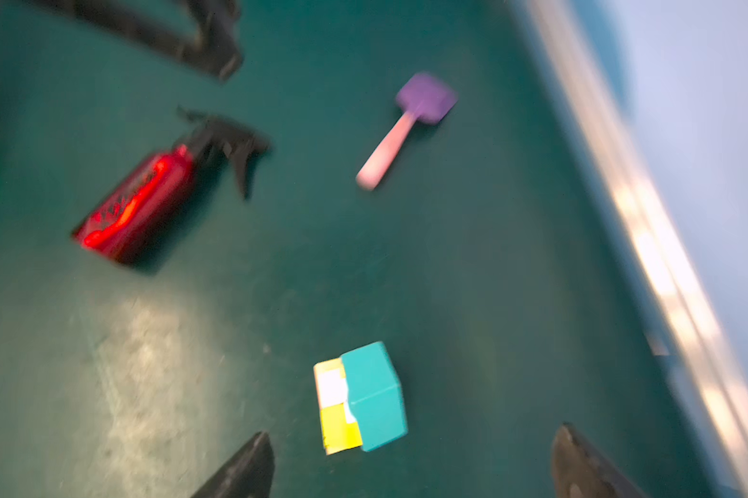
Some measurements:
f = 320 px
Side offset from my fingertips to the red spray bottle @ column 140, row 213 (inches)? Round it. 10 in to the left, approximately.
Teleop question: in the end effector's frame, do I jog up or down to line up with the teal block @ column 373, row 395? Go down.
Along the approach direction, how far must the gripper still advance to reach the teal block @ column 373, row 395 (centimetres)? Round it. 8 cm from the fingertips.
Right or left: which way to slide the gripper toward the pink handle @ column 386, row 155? My answer: left.
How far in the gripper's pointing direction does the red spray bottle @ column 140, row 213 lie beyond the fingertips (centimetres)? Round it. Estimated 23 cm.
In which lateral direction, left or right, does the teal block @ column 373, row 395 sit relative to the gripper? Left, no doubt.
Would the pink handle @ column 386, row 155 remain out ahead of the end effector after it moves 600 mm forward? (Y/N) N
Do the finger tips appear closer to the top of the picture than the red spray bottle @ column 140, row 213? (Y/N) N.
